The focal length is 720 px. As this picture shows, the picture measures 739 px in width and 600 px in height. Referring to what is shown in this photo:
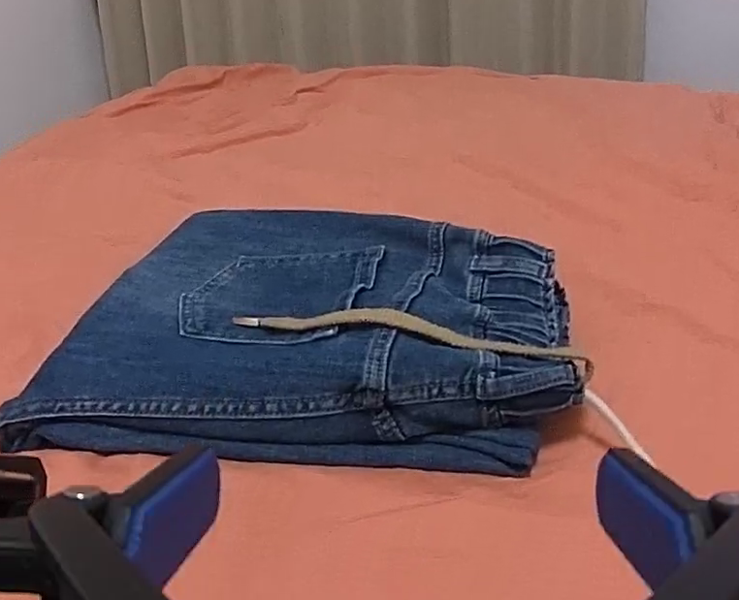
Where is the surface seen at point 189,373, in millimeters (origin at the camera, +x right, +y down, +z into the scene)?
(-105, 43, 409)

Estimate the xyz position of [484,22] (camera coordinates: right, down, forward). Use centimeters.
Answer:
(25.6, -63.3, 154.8)

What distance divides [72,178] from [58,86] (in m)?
1.004

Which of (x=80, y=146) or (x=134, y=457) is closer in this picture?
(x=134, y=457)

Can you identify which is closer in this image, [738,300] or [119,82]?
[738,300]

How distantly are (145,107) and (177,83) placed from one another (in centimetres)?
8.3

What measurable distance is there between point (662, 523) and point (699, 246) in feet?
1.814

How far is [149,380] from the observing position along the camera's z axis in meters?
0.410

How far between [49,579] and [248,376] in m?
0.320

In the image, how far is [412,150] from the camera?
0.819 metres

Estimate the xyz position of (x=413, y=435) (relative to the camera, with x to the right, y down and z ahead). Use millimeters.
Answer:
(23, 73, 386)

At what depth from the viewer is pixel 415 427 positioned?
0.383m

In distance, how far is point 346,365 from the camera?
39.2 cm

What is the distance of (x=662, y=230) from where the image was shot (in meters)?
0.614

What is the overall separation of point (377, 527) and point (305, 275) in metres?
0.218

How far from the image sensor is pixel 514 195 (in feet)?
2.301

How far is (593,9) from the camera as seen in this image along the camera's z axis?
4.861 feet

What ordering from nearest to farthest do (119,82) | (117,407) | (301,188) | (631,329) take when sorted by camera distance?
(117,407), (631,329), (301,188), (119,82)

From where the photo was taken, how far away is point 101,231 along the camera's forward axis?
26.07 inches

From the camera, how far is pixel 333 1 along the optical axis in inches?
63.74

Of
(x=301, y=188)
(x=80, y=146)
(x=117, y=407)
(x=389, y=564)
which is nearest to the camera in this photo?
(x=389, y=564)

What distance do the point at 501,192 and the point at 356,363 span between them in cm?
37.0

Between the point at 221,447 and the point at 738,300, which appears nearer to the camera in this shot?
the point at 221,447
